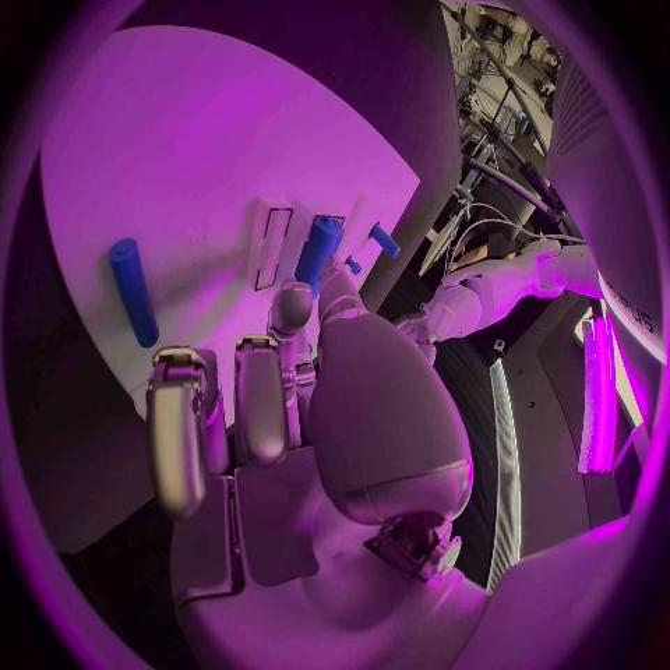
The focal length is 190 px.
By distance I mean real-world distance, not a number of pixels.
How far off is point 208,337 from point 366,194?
191mm

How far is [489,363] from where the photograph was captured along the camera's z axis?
213.4 cm

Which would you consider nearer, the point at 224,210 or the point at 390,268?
the point at 224,210

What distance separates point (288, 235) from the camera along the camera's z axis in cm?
12.4

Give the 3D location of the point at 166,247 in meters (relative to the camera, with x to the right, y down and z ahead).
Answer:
(-0.085, -0.036, 0.073)

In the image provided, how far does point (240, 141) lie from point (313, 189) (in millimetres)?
67

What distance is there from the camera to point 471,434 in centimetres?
123.2

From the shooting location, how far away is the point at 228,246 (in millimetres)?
106

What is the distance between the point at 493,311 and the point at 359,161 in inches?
13.67

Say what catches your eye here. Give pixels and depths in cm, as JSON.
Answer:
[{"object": "blue cylinder", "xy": [317, 250], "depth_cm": 13.7}]

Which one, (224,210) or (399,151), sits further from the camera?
(399,151)

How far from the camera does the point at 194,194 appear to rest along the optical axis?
2.73 inches

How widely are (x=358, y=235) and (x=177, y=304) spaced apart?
0.20 m

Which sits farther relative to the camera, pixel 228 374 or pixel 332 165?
pixel 228 374

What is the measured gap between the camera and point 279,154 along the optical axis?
0.295 feet

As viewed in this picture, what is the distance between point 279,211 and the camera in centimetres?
10.5

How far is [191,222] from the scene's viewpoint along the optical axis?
3.03 inches

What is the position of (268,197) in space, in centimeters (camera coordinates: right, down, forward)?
(-3.9, -7.0, 10.5)
